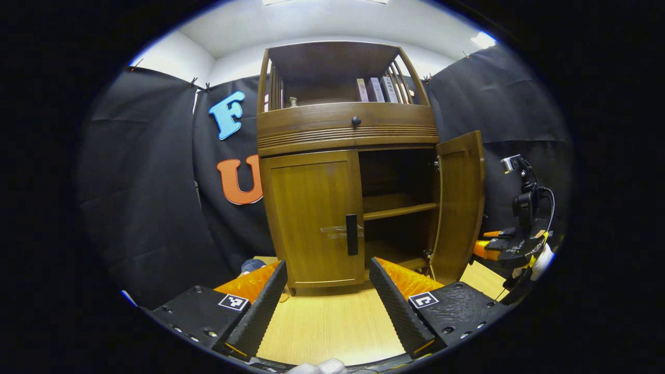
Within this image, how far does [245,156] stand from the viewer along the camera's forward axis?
0.833 m

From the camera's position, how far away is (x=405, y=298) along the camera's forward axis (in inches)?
2.95

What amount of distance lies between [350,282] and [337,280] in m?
0.050

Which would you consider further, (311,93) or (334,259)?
(311,93)

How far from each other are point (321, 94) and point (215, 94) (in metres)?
0.749

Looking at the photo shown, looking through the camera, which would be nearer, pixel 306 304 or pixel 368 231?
pixel 306 304

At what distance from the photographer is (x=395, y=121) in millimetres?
426

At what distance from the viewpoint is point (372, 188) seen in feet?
2.604

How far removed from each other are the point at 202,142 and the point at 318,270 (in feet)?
3.347

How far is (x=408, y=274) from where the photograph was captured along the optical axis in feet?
0.346

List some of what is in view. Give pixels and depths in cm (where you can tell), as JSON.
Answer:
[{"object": "round dark knob", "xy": [356, 121], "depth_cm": 41.0}, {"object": "pale wood-grain tabletop", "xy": [332, 328]}, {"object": "flat plank shelf", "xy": [397, 210], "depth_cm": 48.1}]

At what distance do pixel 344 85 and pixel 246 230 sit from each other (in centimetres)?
109.8

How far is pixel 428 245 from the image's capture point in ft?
1.704

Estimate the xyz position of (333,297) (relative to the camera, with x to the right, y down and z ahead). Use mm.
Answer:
(13, 478, 516)

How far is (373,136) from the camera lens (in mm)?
430

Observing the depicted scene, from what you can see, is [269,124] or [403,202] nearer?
[269,124]

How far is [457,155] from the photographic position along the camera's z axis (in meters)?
0.348

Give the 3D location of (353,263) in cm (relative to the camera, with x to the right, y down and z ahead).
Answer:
(7.6, 27.6, 49.1)
